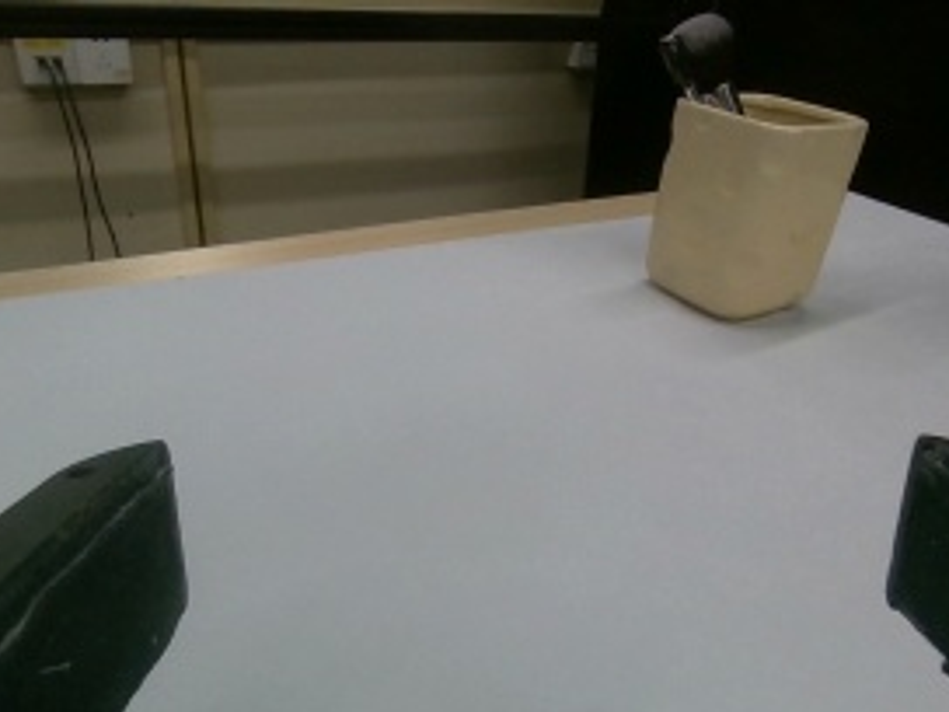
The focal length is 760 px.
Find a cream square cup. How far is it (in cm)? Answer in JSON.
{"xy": [755, 172], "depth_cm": 38.5}
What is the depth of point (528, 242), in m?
0.52
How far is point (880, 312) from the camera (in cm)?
46.2
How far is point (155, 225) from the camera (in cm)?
147.0
